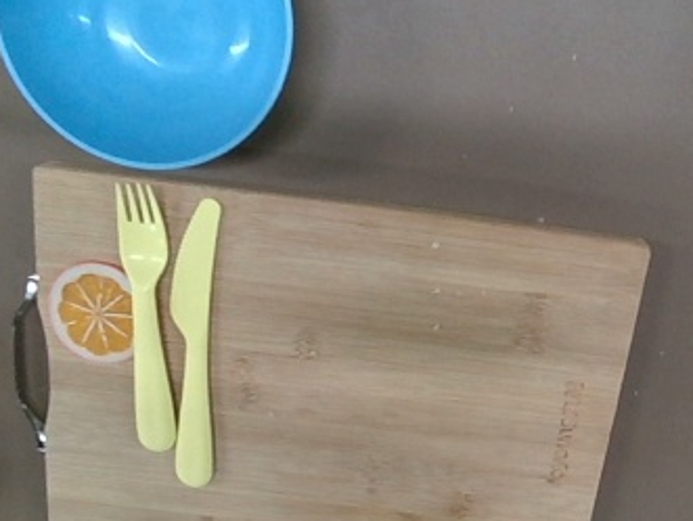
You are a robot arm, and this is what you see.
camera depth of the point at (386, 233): 43.4 centimetres
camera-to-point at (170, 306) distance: 45.6 centimetres
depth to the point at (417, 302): 44.2 centimetres
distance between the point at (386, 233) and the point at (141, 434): 18.5 centimetres
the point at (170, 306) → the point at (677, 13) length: 30.6 centimetres
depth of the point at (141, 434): 47.8 centimetres
